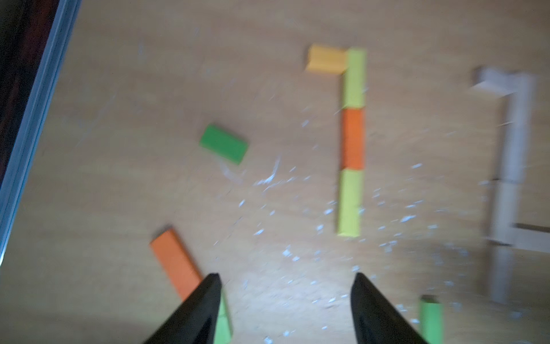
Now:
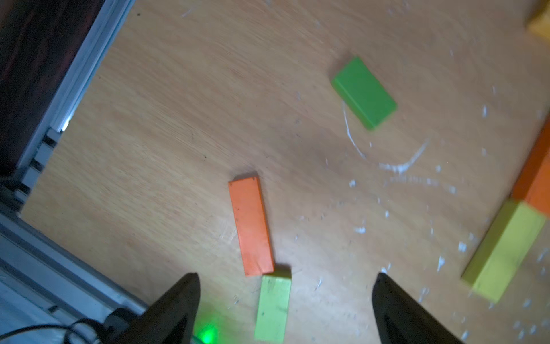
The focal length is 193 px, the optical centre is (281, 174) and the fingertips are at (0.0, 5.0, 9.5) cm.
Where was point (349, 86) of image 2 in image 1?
[211, 144]
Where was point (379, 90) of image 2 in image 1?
[231, 138]
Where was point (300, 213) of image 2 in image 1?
[213, 240]
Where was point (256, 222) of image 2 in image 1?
[180, 261]
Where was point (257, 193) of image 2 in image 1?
[175, 241]
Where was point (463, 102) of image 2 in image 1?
[290, 123]
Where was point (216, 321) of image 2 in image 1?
out of view
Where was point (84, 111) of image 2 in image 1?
[16, 241]
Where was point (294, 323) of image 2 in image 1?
[238, 323]
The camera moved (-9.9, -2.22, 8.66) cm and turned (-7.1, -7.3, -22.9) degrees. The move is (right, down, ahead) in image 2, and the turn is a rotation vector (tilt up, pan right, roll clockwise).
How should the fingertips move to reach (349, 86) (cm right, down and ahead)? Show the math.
Same point in image 1: (211, 144)
Lens distortion: small
Corrected for the turn = (211, 144) rotated by (7.1, 7.3, 22.9) degrees = (257, 100)
Shift in x = 257 − 349 = -92 px
Pixels from centre = 257 − 281 = -24 px
Depth = (focal length × move right − pixels from centre × move ahead) / shift = (193 × (-9.9) − (-24) × 8.66) / (-92) = (-1910.7 − (-207.84)) / (-92) = -1702.86 / (-92) = 18.5 cm
Right of the camera ≈ 6.5 cm
Down from the camera ≈ -7.9 cm
Offset = (right, down, depth) − fingertips = (6.5, -7.9, 18.5) − (0.0, 5.0, 9.5) = (6.5, -12.9, 9.0) cm
Between the fingers? no
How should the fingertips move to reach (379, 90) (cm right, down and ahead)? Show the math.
Same point in image 1: (231, 138)
Lens distortion: small
Corrected for the turn = (231, 138) rotated by (7.1, 7.3, 22.9) degrees = (277, 102)
Shift in x = 277 − 379 = -102 px
Pixels from centre = 277 − 281 = -4 px
Depth = (focal length × move right − pixels from centre × move ahead) / shift = (193 × (-9.9) − (-4) × 8.66) / (-102) = (-1910.7 − (-34.64)) / (-102) = -1876.06 / (-102) = 18.4 cm
Right of the camera ≈ 9.4 cm
Down from the camera ≈ -7.5 cm
Offset = (right, down, depth) − fingertips = (9.4, -7.5, 18.4) − (0.0, 5.0, 9.5) = (9.4, -12.5, 8.9) cm
Between the fingers? no
